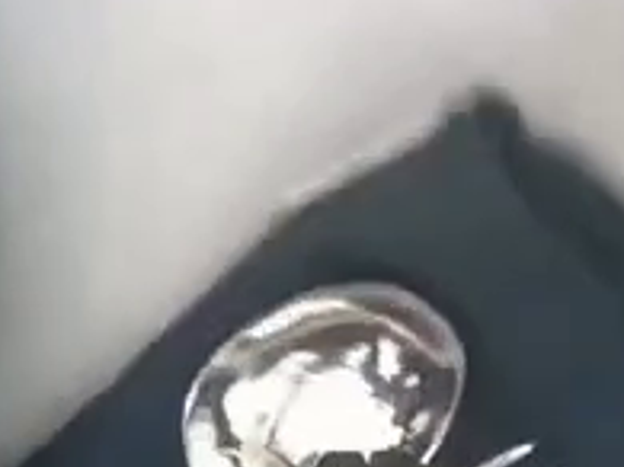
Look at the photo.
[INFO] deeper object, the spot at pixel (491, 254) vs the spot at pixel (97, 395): the spot at pixel (97, 395)
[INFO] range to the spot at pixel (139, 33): 17 cm
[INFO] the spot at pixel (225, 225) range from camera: 17 cm
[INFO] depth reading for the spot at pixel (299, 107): 17 cm
